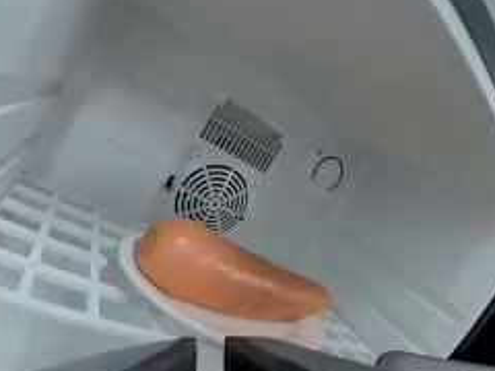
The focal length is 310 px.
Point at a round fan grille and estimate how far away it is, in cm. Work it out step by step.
Location: (211, 198)
Endpoints: (181, 180), (246, 209)
Size in pixels = √((246 − 181)² + (209 − 180)²) = 71 px
Real size ≈ 7.8 cm
Distance from the camera = focal length × real size ÷ size in pixels = 310 × 7.8 ÷ 71 = 34.1 cm
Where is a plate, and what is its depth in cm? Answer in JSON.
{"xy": [211, 318], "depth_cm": 17.8}
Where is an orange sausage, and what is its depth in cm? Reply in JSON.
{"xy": [227, 273], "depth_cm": 18.1}
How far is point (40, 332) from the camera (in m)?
0.307
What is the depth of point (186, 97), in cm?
28.6
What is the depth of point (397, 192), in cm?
32.8
